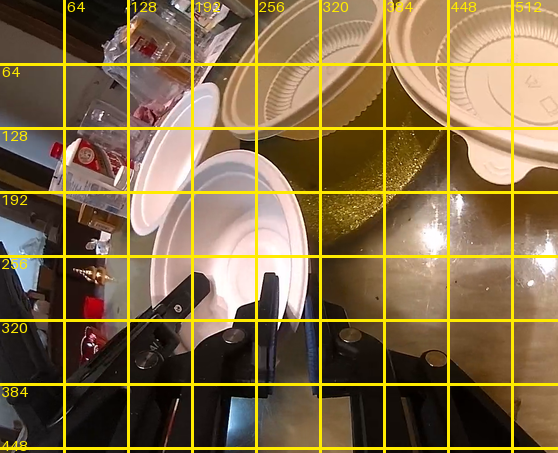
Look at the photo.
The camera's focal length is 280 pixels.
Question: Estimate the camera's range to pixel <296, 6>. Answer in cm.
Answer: 18.2 centimeters

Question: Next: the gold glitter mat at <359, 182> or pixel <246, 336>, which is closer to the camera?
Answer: Pixel <246, 336>

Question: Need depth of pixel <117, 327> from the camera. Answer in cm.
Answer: 42.9 centimeters

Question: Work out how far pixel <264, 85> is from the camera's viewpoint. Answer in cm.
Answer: 21.7 centimeters

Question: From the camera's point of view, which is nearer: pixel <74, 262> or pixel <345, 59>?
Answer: Pixel <345, 59>

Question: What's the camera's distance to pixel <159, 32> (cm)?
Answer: 36.0 centimeters

